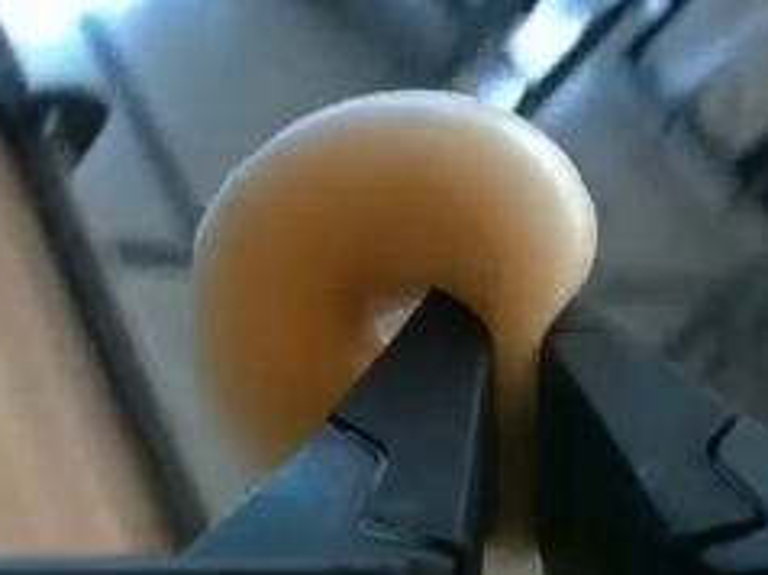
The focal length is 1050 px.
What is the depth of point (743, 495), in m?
0.064
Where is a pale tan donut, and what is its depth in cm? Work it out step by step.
Location: (408, 195)
Edge pixels: (198, 248), (556, 319)
Apparent size = sqrt((556 - 198)^2 + (319 - 248)^2) = 365 px
Actual size ≈ 3.6 cm
Distance from the camera = focal length * actual size / apparent size = 1050 * 3.6 / 365 = 10.4 cm
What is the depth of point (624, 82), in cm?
413.6
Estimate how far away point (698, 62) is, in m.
4.048
